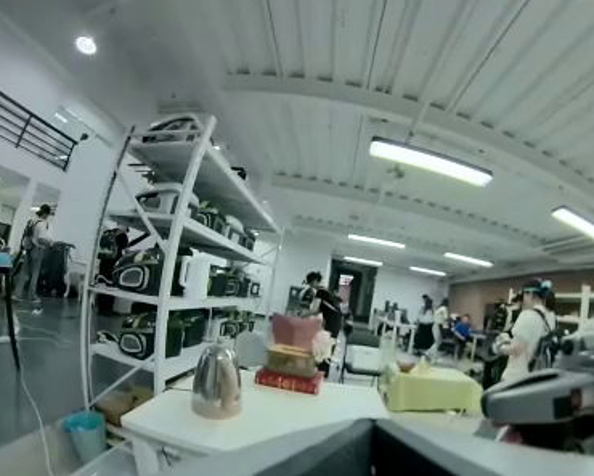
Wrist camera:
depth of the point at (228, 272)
230 cm
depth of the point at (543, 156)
155 cm
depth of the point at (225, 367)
64 cm
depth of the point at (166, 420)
56 cm
